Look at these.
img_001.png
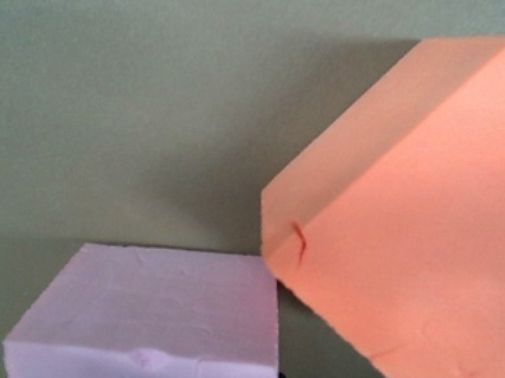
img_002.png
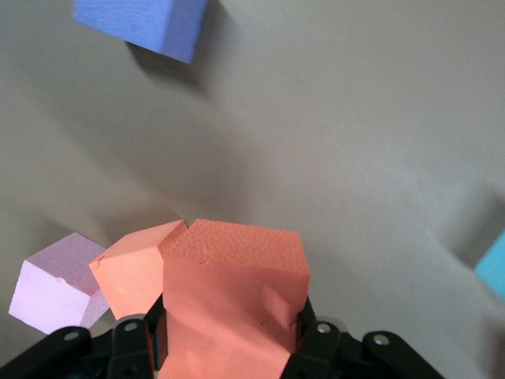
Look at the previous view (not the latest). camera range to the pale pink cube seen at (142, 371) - 115 millimetres
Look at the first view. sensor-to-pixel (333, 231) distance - 109 millimetres
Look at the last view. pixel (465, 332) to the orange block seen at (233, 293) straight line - 265 millimetres
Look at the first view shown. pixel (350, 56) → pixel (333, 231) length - 68 millimetres
